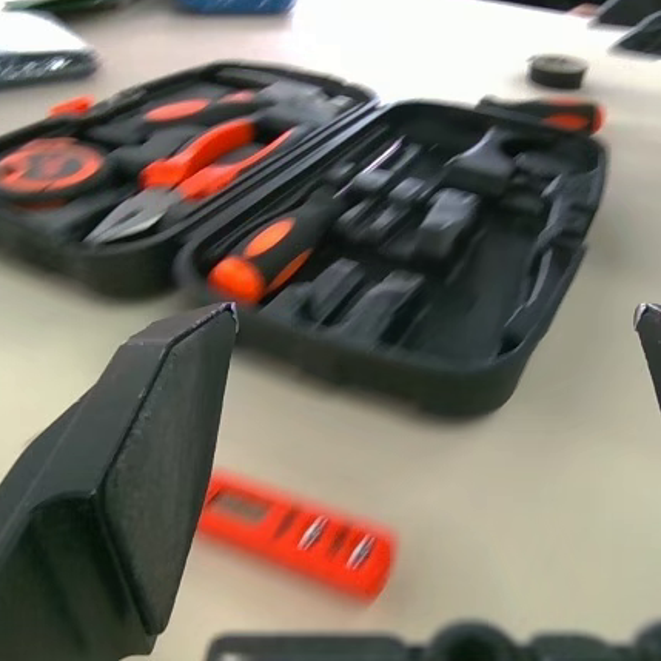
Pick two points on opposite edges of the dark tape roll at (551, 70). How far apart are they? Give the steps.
Physical size: about 4.9 cm
Edge pixels: (527, 68), (584, 75)
Size in the image = sqrt((584 - 527)^2 + (75 - 68)^2) = 57 px
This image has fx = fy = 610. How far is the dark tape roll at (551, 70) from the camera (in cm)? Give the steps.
Depth = focal length * physical size / size in the image = 610 * 4.9 / 57 = 52.4 cm
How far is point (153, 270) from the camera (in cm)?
24.6
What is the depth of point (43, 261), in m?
0.251
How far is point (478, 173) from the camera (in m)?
0.319
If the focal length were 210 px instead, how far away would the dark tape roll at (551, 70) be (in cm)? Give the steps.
Depth = focal length * physical size / size in the image = 210 * 4.9 / 57 = 18.1 cm
